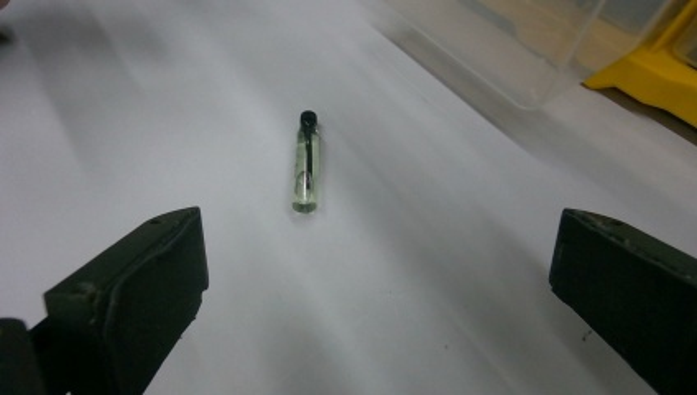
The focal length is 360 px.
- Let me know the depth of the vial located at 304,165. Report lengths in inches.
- 6.2 in
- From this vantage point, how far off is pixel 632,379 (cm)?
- 11.6 cm
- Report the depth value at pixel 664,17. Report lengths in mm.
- 152 mm
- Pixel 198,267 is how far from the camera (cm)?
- 8.2 cm
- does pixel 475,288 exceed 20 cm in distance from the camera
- no
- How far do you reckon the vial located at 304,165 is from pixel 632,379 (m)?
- 0.140 m
